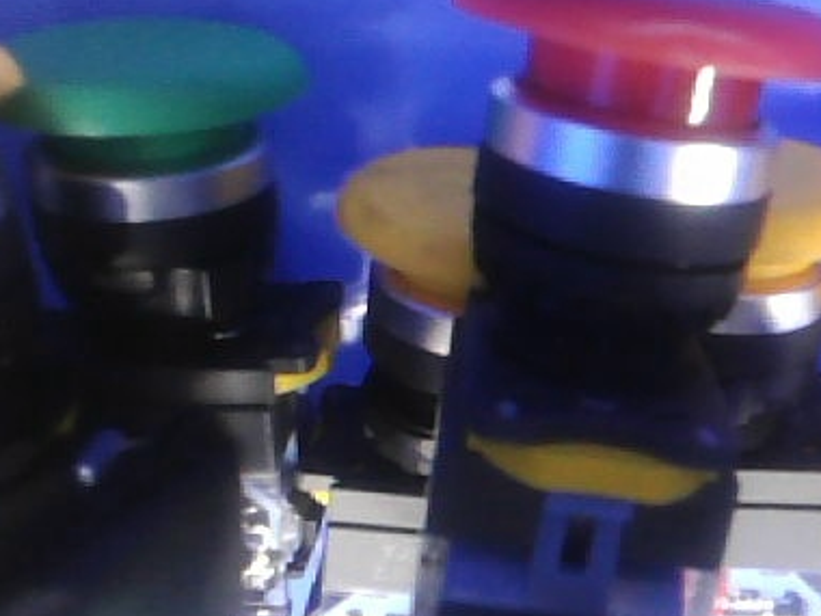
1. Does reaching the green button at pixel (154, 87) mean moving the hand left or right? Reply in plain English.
Measured against the claw, the green button at pixel (154, 87) lies left.
